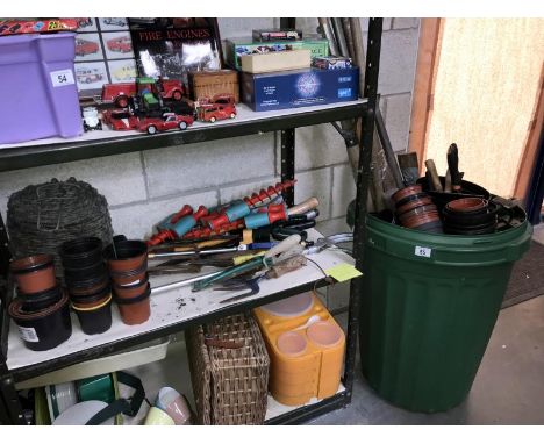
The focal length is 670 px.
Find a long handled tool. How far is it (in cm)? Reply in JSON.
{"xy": [250, 264], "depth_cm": 170.8}
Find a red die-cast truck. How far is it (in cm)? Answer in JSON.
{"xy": [140, 88], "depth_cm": 156.2}
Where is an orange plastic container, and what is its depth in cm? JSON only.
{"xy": [301, 349], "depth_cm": 180.0}
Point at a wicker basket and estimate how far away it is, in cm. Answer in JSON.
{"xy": [229, 371], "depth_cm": 170.4}
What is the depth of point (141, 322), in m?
1.571
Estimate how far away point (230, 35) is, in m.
1.812
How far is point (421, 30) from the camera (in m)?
2.139
